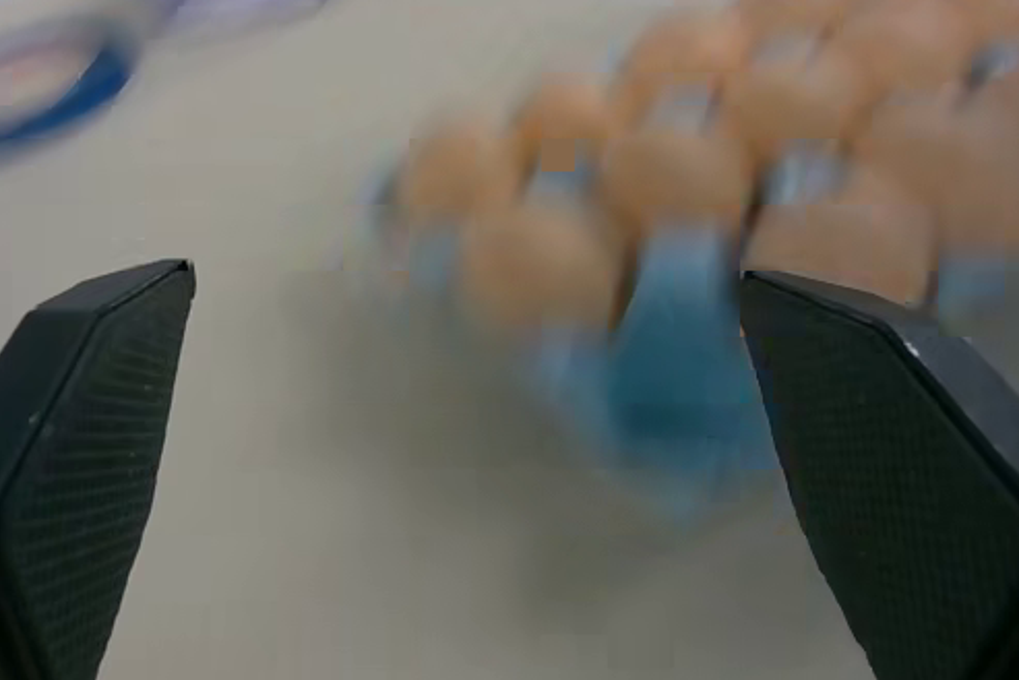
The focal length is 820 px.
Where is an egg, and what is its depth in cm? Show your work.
Position in the image: (540, 267)
Endpoints: (459, 267), (621, 267)
Span in the image = 621 − 459 = 162 px
Physical span ≈ 3.9 cm
Distance from the camera = focal length × physical span / span in the image = 820 × 3.9 / 162 = 19.7 cm
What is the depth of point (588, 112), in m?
0.239
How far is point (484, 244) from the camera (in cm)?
19.5
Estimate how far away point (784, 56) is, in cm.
22.6
